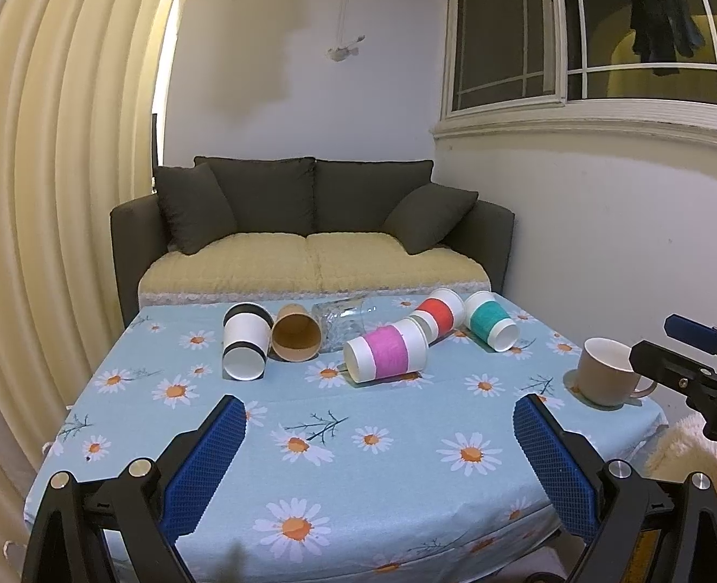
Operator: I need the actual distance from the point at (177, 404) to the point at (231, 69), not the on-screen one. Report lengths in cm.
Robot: ~156.8 cm.
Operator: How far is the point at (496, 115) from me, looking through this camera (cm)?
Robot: ~108.5 cm.
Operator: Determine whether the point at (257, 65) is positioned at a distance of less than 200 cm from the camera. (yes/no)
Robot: Yes.
